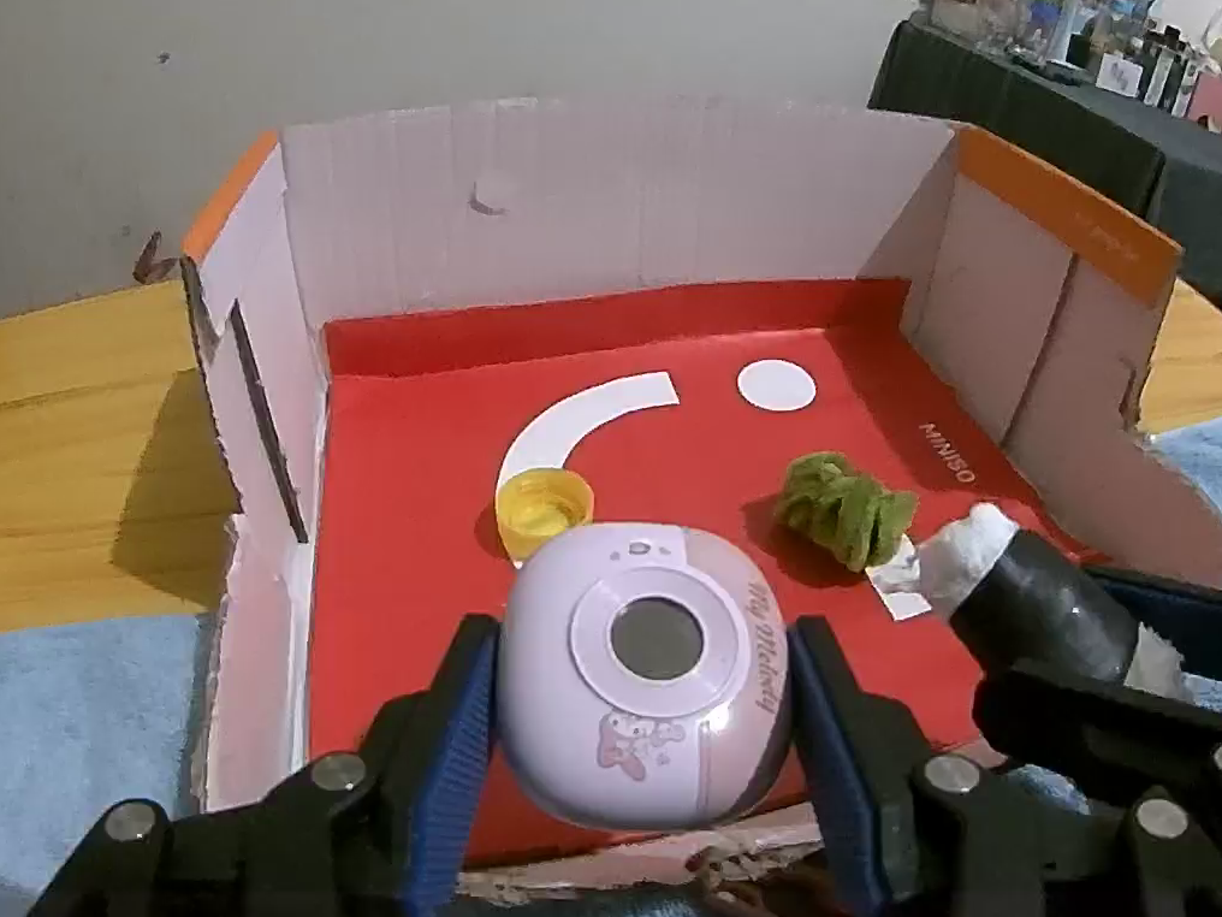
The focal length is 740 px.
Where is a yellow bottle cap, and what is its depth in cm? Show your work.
Pixel: (538, 504)
Endpoints: (498, 530), (584, 479)
Apparent span = sqrt((584 - 498)^2 + (530 - 479)^2) = 100 px
Physical span ≈ 3.2 cm
Depth = focal length * physical span / apparent span = 740 * 3.2 / 100 = 23.7 cm
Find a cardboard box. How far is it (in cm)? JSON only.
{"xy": [1039, 293], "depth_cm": 25.2}
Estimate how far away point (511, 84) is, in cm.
113.1
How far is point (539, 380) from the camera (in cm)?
29.1
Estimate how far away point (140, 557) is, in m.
0.215
